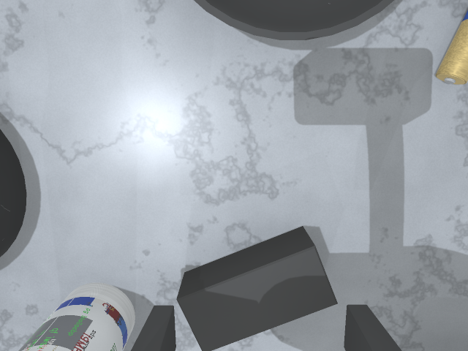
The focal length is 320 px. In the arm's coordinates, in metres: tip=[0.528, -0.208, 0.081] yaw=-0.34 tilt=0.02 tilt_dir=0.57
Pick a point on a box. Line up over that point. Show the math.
Box: pixel (254, 289)
Spot straight below the gripper: (257, 307)
Gap right in the image ≈ -0.001 m
Gap up in the image ≈ 0.010 m
Image right, in the arm's axes = (cos(yaw), sin(yaw)) = (cos(-0.34), sin(-0.34)) = (0.943, -0.333)
Image up, in the arm's axes = (-sin(yaw), cos(yaw)) = (0.333, 0.943)
Move = gap right × image right + gap up × image up = -0.001 × (0.943, -0.333) + 0.010 × (0.333, 0.943) = (0.002, 0.010) m
New position = tip + move = (0.528, -0.208) + (0.002, 0.010) = (0.530, -0.198) m
Length of the move = √(0.002² + 0.010²) = 0.010 m
Lined up before the move (within 0.02 m)? 0.010 < 0.02, so yes
